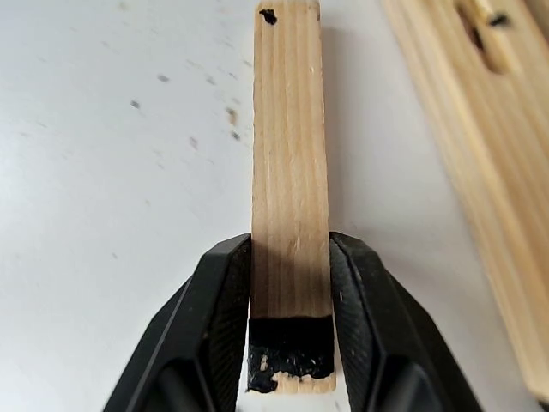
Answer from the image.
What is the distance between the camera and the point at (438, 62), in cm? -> 10.7
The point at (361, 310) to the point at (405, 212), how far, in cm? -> 6.8
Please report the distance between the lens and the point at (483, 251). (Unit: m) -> 0.104
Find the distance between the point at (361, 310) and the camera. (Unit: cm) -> 6.1
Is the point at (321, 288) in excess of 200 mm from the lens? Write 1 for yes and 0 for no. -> 0
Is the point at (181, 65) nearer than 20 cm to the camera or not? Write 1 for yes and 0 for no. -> 1
